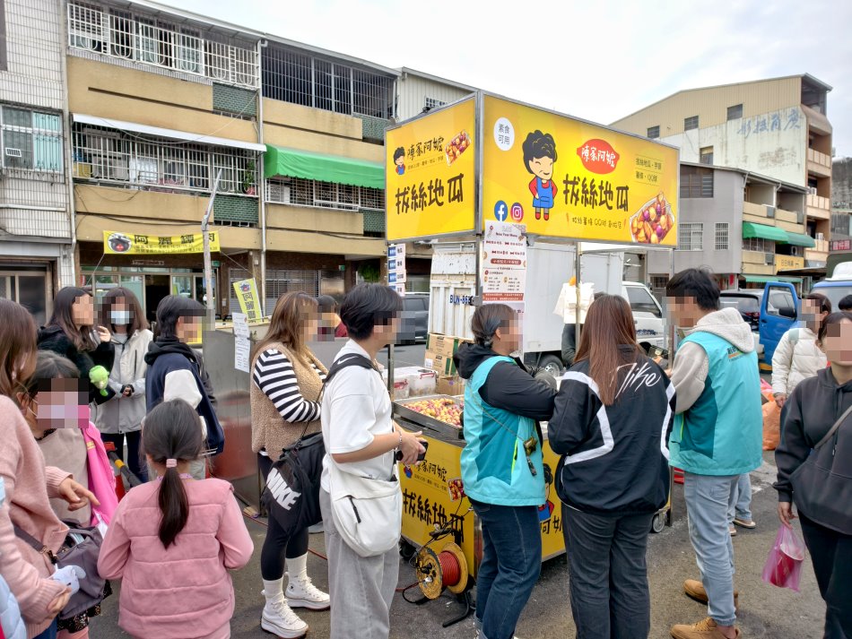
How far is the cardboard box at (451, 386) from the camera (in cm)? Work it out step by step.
Edges: (436, 385), (463, 385)
True size: about 25.1 cm
Apparent size = 463 - 436 = 27 px
Focal length: about 530 px
Distance from the camera = focal length * true size / apparent size = 530 * 25.1 / 27 = 492.7 cm
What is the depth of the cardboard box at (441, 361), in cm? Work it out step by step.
Edges: (424, 360), (455, 369)
True size: about 30.8 cm
Apparent size = sqrt((455 - 424)^2 + (369 - 360)^2) = 32 px
Distance from the camera = focal length * true size / apparent size = 530 * 30.8 / 32 = 510.1 cm
